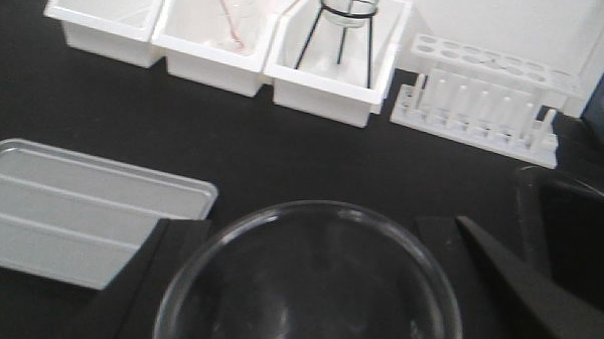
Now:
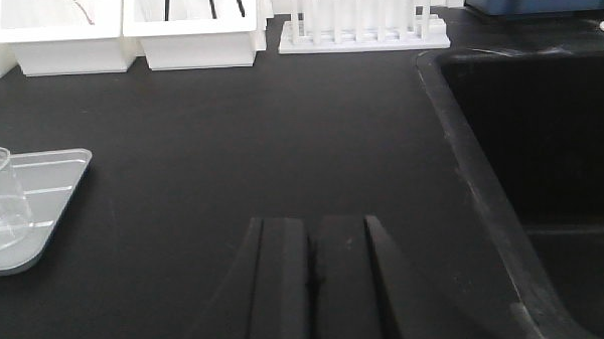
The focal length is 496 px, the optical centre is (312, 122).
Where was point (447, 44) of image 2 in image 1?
[553, 165]
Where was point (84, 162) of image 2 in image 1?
[208, 196]
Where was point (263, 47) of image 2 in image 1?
[377, 111]
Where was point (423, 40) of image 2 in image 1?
[531, 153]
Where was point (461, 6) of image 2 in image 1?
[577, 117]
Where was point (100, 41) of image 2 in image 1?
[241, 69]
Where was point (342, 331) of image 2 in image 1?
on the gripper
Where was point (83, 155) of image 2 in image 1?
[209, 189]
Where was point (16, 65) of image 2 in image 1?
[162, 59]
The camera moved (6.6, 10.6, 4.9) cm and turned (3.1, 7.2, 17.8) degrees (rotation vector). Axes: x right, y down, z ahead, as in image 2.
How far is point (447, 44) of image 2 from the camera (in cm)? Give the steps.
In image 1: (553, 165)
Lens distortion: small
Corrected for the turn = (553, 165) rotated by (-3.1, -7.2, -17.8) degrees = (487, 126)
Disparity in y = 126 - 44 = 82 px
Pixels from centre = 126 - 122 = 4 px
Depth = (focal length · move down - pixels from centre · move ahead) / disparity = (496 · 10.6 - 4 · 4.9) / 82 = (5257.6 - 19.6) / 82 = 5238 / 82 = 63.9 cm
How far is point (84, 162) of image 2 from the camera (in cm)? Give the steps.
In image 1: (208, 196)
Lens distortion: small
Corrected for the turn = (208, 196) rotated by (-3.1, -7.2, -17.8) degrees = (174, 266)
Disparity in y = 266 - 162 = 104 px
Pixels from centre = 266 - 122 = 144 px
Depth = (focal length · move down - pixels from centre · move ahead) / disparity = (496 · 10.6 - 144 · 4.9) / 104 = (5257.6 - 705.6) / 104 = 4552 / 104 = 43.8 cm
